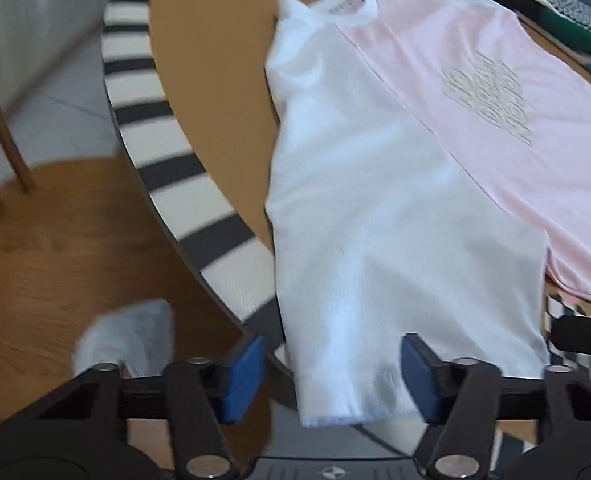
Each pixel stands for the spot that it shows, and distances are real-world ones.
### How far off is point (190, 100) from point (280, 359)? Tell me briefly.
Straight line: 16.3 centimetres.

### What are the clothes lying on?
A round table

### i need the depth for the point at (45, 242)
Tell me briefly.
About 50.0 centimetres from the camera.

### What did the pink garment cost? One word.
Unknown

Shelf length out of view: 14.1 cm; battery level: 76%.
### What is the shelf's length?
14.1 cm

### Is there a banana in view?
No, there is no banana in view.

### how far is it the point at (45, 242) to the round wooden table at (216, 31)
Tell me briefly.
Approximately 37.8 centimetres.

